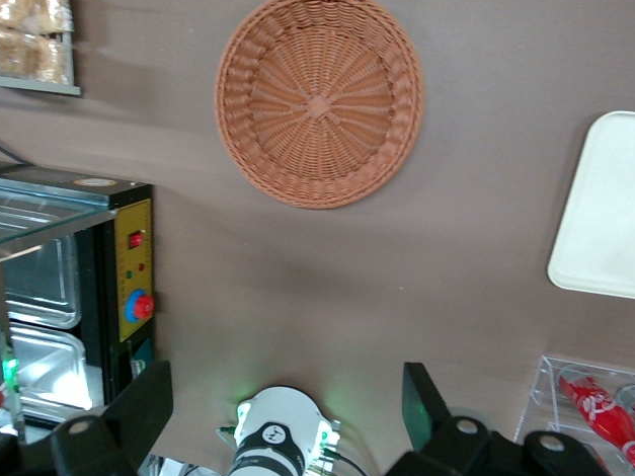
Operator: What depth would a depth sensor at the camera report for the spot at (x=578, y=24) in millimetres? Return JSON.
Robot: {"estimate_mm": 518}
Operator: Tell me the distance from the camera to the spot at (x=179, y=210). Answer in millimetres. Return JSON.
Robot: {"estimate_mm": 689}
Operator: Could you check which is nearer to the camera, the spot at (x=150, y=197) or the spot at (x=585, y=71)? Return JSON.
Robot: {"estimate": "spot at (x=585, y=71)"}
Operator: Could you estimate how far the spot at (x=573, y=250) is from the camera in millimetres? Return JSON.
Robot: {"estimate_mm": 596}
